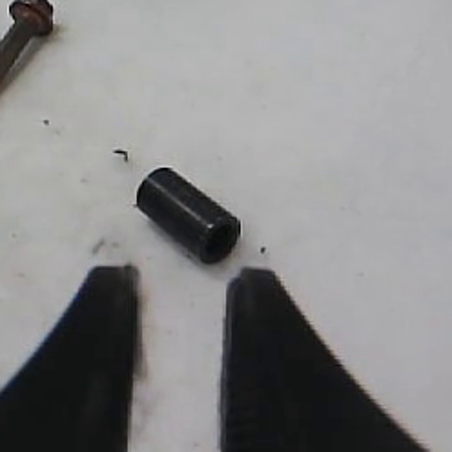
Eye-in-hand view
**How long do you think the lone sleeve @ (190, 214) is? No need to be exact.**
about 4 cm

**Let's figure out how wide the lone sleeve @ (190, 214) is. No need to be exact.**
about 2 cm

**Tell me the distance from the camera to the lone sleeve @ (190, 214). No need to be exact.**
about 28 cm

